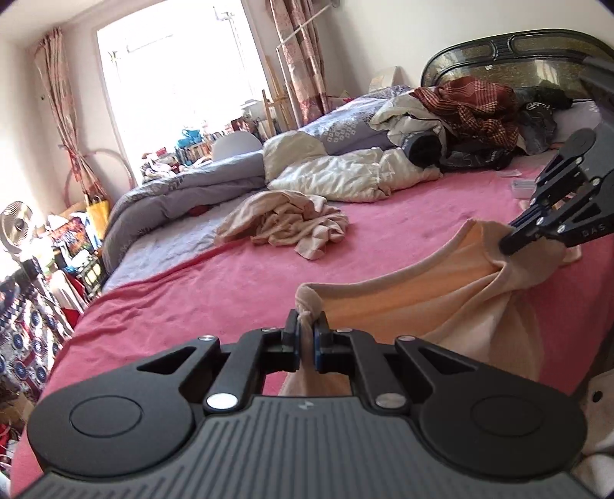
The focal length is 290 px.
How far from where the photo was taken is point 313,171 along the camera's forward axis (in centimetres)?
93.2

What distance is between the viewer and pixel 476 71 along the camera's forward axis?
1178 mm

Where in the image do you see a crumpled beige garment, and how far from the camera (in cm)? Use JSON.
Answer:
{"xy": [288, 227], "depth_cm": 59.0}

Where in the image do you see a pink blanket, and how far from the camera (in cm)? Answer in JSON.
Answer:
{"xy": [184, 303], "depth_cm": 45.2}

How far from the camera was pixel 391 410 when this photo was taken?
57 mm

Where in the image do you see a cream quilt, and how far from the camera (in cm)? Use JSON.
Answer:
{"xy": [345, 179], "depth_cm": 77.1}

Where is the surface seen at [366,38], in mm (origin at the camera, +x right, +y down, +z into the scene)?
(496, -1815, 1947)

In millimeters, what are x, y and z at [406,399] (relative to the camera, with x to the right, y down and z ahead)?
(24, 37, 60)

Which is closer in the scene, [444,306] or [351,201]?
[444,306]

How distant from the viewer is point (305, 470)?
0.040 meters

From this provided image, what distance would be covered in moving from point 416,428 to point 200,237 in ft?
2.757

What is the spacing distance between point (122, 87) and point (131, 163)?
115.6 cm

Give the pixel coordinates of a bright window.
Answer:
(173, 77)

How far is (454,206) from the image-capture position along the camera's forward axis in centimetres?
53.9

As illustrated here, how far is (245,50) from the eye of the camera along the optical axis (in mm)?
2588

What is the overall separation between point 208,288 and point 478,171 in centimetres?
76.4

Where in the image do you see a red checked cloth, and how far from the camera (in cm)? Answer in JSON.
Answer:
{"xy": [472, 102], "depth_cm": 79.8}

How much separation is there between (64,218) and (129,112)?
63.73 inches

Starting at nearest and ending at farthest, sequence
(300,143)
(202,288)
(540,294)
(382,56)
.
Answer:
(540,294) < (202,288) < (300,143) < (382,56)

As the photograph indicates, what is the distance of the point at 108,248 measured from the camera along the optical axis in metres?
0.974

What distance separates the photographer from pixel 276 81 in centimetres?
231.8

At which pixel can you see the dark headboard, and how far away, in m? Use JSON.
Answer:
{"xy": [510, 58], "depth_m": 0.931}

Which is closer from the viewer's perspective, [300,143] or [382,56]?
[300,143]
